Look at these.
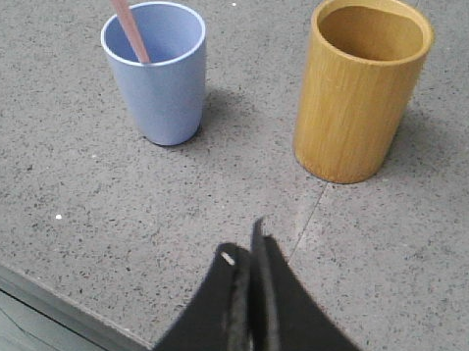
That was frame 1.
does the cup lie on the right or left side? left
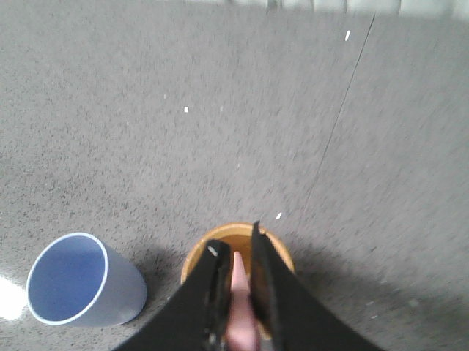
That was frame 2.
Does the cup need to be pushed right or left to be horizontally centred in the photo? right
